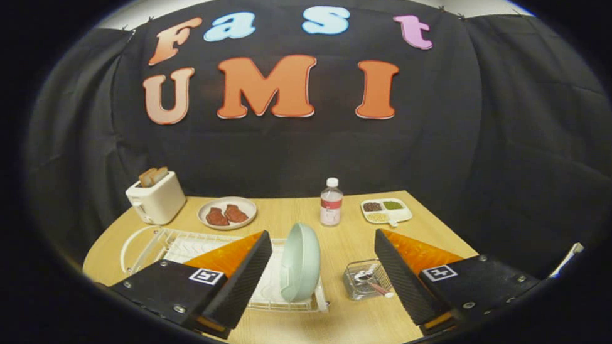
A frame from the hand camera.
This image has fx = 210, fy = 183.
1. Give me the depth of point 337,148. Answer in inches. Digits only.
30
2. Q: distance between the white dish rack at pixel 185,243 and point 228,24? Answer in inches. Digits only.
35
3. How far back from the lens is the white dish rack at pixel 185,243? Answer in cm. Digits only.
48
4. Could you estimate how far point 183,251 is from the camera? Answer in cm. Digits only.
44
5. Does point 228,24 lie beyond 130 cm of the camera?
No.
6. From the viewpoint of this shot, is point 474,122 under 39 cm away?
No.
